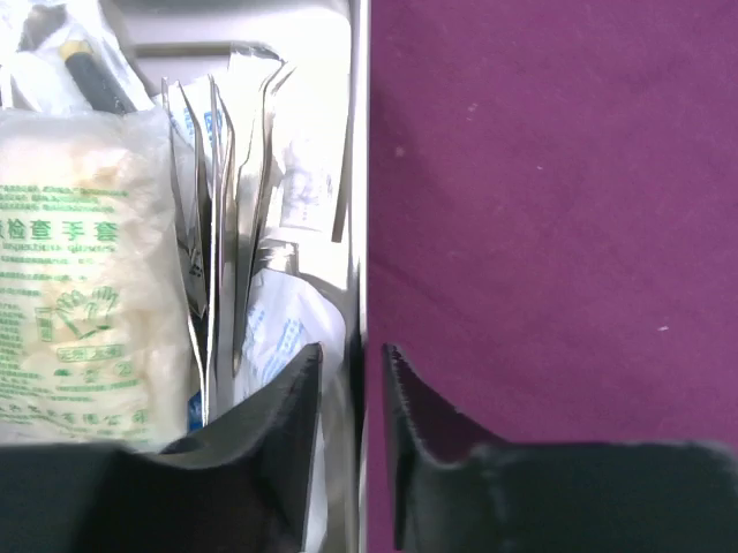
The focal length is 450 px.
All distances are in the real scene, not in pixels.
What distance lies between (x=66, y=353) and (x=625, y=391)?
0.26 m

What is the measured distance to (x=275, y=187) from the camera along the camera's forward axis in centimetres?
17.7

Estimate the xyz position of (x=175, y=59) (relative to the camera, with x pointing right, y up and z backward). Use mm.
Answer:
(-83, 92, -185)

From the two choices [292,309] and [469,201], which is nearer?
[292,309]

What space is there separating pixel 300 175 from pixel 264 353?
0.231 feet

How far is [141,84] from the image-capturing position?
7.07 inches

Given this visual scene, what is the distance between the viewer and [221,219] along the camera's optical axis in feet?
0.58

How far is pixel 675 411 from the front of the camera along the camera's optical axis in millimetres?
254

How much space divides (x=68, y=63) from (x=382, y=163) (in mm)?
130

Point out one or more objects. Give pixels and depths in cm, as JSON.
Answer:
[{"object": "cloth", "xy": [554, 207], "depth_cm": 22.4}]

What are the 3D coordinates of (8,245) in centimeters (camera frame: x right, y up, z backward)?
(-10.2, 0.9, -12.3)

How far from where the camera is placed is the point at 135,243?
13.6 centimetres

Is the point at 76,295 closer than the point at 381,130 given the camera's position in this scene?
Yes

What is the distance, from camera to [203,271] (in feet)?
0.58

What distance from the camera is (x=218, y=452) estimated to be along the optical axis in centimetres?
7.1

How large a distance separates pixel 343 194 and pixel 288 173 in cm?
2.3

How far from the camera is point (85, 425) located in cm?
13.4

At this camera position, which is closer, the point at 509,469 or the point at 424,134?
the point at 509,469
